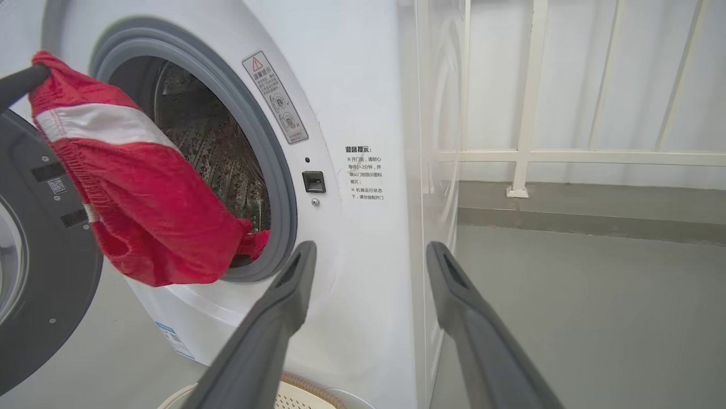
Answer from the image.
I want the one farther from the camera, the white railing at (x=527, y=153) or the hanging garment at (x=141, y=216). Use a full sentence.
Of the pair the white railing at (x=527, y=153) and the hanging garment at (x=141, y=216), the one farther out is the white railing.
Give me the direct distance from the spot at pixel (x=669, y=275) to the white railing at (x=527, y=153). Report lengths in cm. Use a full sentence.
The spot at pixel (x=669, y=275) and the white railing at (x=527, y=153) sit about 48 centimetres from each other.
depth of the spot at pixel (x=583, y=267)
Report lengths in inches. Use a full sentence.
Measured from the camera, the spot at pixel (x=583, y=267) is 28 inches away.
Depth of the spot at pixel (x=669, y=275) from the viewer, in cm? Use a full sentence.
From where the picture was taken, the spot at pixel (x=669, y=275) is about 65 centimetres away.
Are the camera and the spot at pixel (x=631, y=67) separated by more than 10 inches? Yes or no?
yes
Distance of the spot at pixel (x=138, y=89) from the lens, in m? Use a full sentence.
The distance between the lens and the spot at pixel (x=138, y=89) is 0.37 metres.
